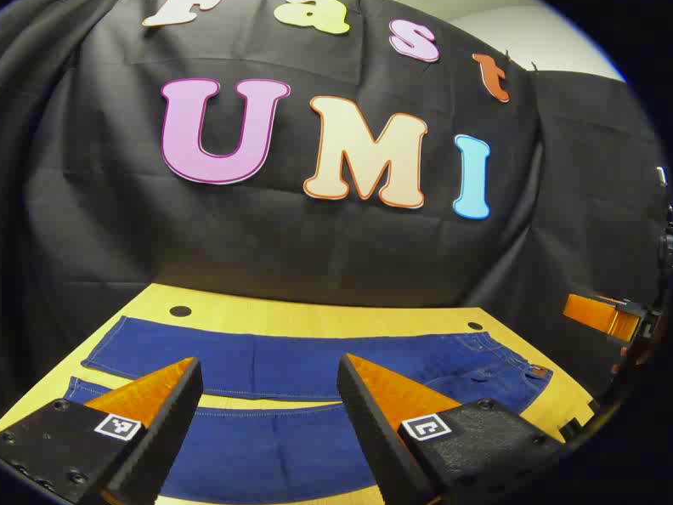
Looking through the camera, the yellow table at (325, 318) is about 64.8 cm away.
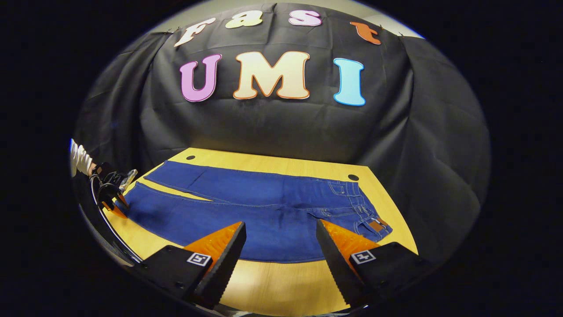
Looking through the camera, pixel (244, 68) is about 59.6 cm away.
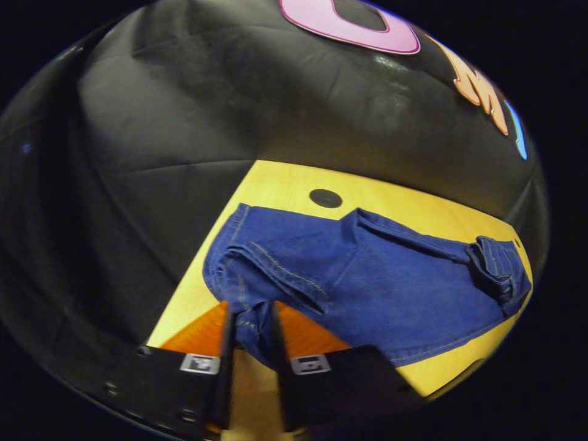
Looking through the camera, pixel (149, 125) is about 27.6 cm away.
